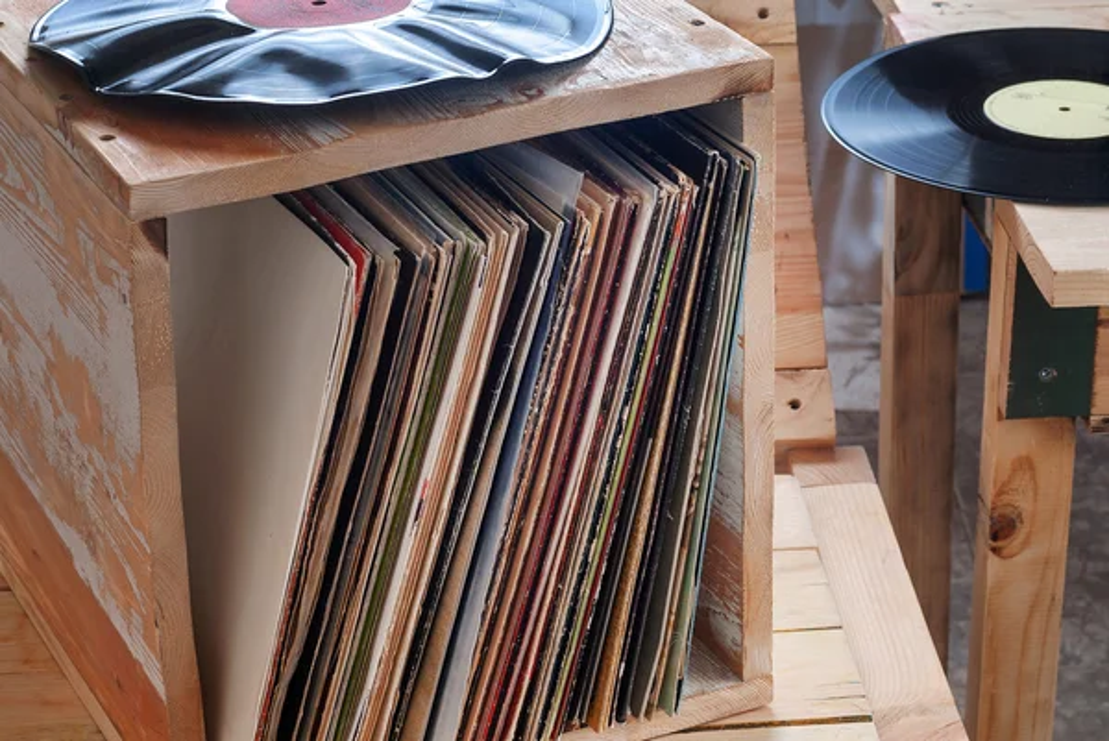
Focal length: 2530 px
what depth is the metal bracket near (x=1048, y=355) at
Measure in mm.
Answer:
about 1511 mm
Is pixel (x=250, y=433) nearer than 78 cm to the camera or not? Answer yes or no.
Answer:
no
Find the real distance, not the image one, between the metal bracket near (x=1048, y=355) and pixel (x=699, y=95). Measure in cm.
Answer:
about 44.0 cm
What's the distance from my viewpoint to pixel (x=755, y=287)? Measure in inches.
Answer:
about 47.3 in
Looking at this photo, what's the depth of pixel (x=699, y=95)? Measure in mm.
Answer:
about 1154 mm
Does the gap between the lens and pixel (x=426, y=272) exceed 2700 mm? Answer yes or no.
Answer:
no
